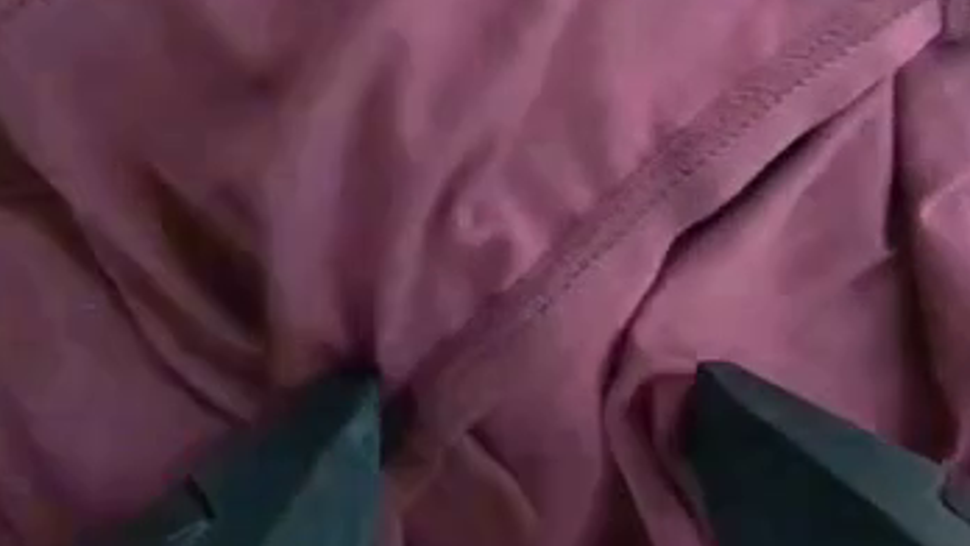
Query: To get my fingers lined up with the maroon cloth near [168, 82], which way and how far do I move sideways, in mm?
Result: 39 to the left
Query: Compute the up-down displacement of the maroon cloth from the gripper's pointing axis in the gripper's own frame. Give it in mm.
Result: 41 up
